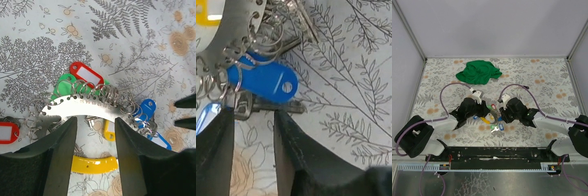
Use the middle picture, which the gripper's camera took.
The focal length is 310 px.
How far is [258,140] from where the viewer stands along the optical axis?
0.199m

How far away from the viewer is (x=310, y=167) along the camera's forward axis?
0.266 ft

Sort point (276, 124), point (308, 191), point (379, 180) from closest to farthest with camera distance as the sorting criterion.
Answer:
1. point (379, 180)
2. point (308, 191)
3. point (276, 124)

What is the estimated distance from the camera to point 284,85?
0.185 m

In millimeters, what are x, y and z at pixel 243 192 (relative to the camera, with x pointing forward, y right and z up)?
(204, -33, -63)

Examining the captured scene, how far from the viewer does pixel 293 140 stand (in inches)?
4.06

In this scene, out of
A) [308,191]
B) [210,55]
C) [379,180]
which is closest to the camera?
[379,180]

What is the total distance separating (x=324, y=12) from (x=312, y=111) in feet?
0.200

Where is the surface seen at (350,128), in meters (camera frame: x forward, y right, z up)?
(0.197, 0.035, -0.019)

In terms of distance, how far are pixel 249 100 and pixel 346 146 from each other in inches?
2.64

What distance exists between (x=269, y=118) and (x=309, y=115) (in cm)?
2.6

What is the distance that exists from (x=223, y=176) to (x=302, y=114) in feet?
0.316

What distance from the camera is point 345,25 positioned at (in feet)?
0.617

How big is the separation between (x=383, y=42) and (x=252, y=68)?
0.080 metres

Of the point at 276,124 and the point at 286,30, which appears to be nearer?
the point at 276,124

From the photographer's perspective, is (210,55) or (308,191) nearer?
(308,191)

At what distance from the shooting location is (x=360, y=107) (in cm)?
19.5

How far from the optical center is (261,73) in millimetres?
182

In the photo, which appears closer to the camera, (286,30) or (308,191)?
(308,191)

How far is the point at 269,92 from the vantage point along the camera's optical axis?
7.19 inches

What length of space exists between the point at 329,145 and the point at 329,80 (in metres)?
0.041

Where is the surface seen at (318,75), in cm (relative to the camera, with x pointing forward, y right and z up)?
(19.3, 1.5, 1.4)

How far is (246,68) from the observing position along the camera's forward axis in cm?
18.2
